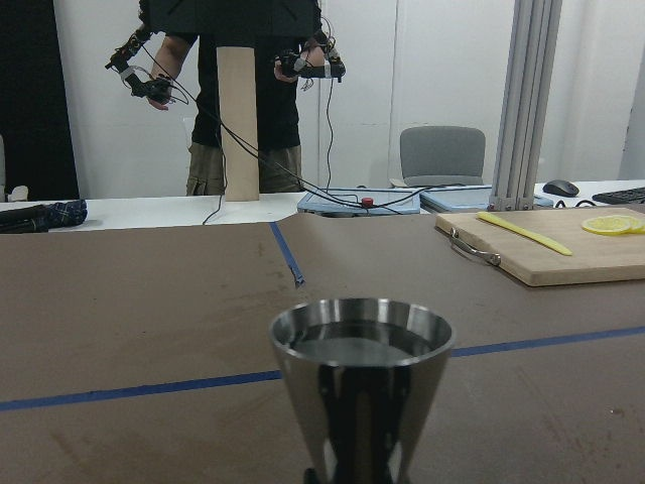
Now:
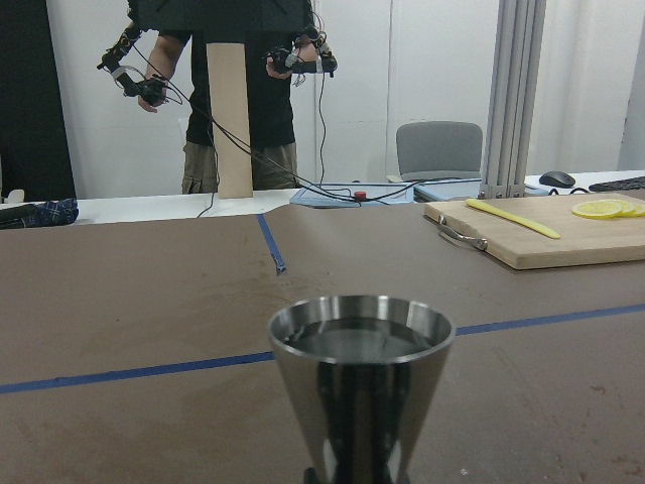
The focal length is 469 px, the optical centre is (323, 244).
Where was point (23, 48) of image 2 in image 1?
[29, 45]
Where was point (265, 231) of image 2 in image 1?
[280, 240]
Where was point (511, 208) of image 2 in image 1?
[521, 221]
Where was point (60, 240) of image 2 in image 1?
[78, 246]
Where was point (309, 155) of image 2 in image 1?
[312, 157]
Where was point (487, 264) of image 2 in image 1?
[501, 280]
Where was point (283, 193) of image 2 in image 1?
[290, 196]
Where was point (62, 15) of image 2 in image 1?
[69, 12]
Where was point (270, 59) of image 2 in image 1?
[278, 63]
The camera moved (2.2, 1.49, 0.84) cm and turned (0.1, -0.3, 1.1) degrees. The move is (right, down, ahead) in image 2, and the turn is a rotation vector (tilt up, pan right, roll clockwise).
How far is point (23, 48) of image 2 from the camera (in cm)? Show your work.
In image 1: (29, 45)
Lens distortion: small
With the camera's turn undone = (29, 45) rotated by (-0.1, 0.3, -1.1) degrees = (29, 52)
Disparity in x = 29 - 23 = 6 px, too small to triangulate
Estimated depth ~ 203.8 cm
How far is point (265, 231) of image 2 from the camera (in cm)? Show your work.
In image 1: (280, 240)
Lens distortion: small
With the camera's turn undone = (280, 240) rotated by (-0.1, 0.3, -1.1) degrees = (282, 242)
Disparity in x = 282 - 265 = 17 px
Pixels from centre = 282 - 323 = -41 px
Depth = (focal length * move right - pixels from centre * move ahead) / disparity = (469 * 2.2 - (-41) * 0.84) / 17 = (1031.8 - (-34.44)) / 17 = 1066.24 / 17 = 62.7 cm
